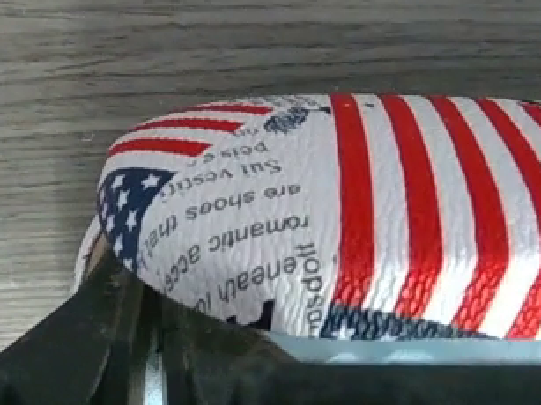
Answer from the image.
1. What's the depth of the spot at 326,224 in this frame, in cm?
About 9.7 centimeters
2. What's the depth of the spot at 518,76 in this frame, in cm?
About 16.5 centimeters
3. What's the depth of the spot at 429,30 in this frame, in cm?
About 15.3 centimeters
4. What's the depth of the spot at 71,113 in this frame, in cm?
About 13.9 centimeters
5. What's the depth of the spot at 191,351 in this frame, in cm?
About 9.0 centimeters
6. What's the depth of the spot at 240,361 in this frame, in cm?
About 8.7 centimeters
